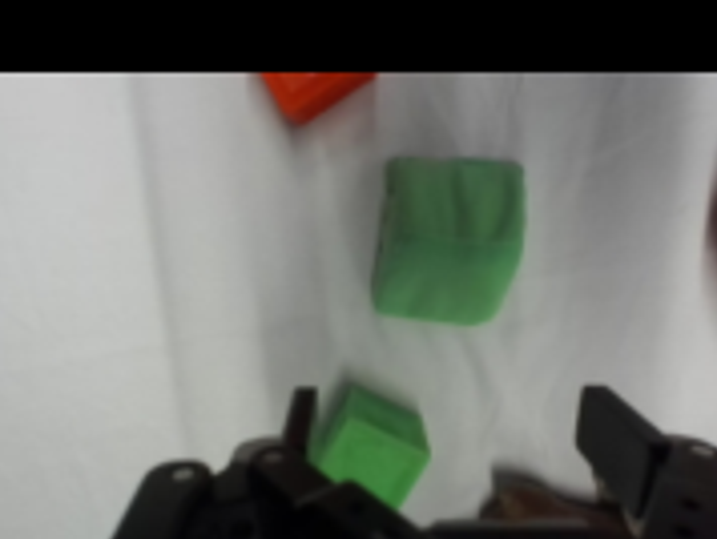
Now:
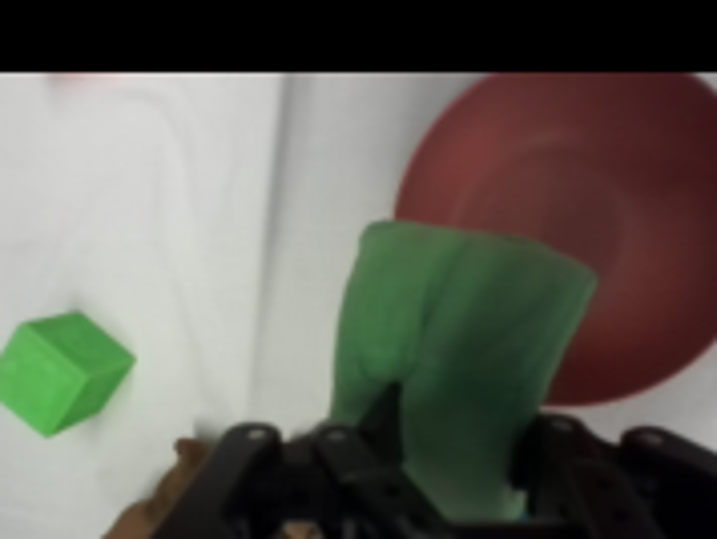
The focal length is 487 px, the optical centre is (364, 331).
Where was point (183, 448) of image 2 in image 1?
[513, 496]
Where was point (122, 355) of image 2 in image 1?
[413, 418]
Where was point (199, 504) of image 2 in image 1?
on the gripper
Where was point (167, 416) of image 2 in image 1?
[461, 465]
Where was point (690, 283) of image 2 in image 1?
out of view
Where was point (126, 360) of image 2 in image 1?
[420, 421]
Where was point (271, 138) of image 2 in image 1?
[554, 163]
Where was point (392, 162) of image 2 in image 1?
[688, 165]
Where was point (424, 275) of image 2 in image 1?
out of view
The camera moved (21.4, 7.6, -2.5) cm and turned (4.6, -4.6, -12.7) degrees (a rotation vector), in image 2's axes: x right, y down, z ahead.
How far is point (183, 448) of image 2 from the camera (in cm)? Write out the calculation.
Match in image 1: (513, 496)
Lens distortion: small
With the camera's turn undone = (513, 496) rotated by (-4.6, 4.6, 12.7) degrees = (515, 581)
Disparity in x = 515 − 183 = 332 px
Pixels from centre = 515 − 364 = 151 px
Depth = (focal length × move right − pixels from centre × move ahead) ÷ disparity = (487 × 21.4 − 151 × (-2.5)) ÷ 332 = (10421.8 − (-377.5)) ÷ 332 = 10799.3 ÷ 332 = 32.5 cm
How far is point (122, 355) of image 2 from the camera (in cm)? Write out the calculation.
Match in image 1: (413, 418)
Lens distortion: small
With the camera's turn undone = (413, 418) rotated by (-4.6, 4.6, 12.7) degrees = (428, 473)
Disparity in x = 428 − 122 = 306 px
Pixels from centre = 428 − 364 = 64 px
Depth = (focal length × move right − pixels from centre × move ahead) ÷ disparity = (487 × 21.4 − 64 × (-2.5)) ÷ 306 = (10421.8 − (-160)) ÷ 306 = 10581.8 ÷ 306 = 34.6 cm
